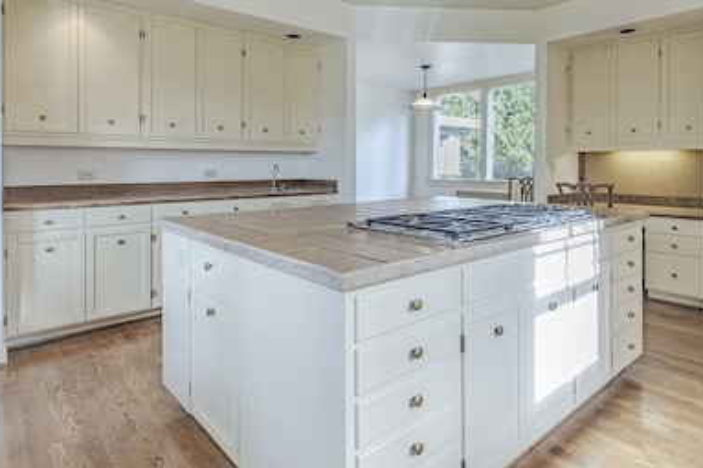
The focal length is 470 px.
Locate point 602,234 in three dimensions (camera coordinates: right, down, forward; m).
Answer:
(1.21, -0.01, 2.20)

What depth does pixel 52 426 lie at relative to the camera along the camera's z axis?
7.68ft

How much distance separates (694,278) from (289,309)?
364 centimetres

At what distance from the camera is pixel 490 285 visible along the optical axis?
1.63 metres

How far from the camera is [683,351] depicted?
2908 mm

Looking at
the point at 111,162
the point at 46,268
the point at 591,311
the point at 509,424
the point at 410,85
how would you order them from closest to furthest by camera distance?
the point at 509,424, the point at 591,311, the point at 46,268, the point at 111,162, the point at 410,85

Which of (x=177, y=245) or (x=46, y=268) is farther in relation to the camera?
(x=46, y=268)

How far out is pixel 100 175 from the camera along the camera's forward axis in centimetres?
401

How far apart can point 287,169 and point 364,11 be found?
1802 millimetres

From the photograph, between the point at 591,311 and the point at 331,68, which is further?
the point at 331,68

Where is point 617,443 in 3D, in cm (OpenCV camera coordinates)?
(112, 86, 203)

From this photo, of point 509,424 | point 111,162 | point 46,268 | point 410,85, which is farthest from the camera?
point 410,85

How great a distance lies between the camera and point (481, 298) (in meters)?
1.60

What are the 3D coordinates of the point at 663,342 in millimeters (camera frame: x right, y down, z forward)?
(2043, 689, 3061)

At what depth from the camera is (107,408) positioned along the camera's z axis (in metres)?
2.48

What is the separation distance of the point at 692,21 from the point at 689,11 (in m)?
0.27

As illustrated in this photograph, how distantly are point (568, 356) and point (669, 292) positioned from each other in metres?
2.49

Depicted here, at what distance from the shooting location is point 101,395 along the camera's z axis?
103 inches

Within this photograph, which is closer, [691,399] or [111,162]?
[691,399]

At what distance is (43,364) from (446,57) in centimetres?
461

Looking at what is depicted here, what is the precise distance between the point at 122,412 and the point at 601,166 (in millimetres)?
4594

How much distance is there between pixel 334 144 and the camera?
476cm

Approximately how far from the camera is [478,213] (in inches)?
86.8
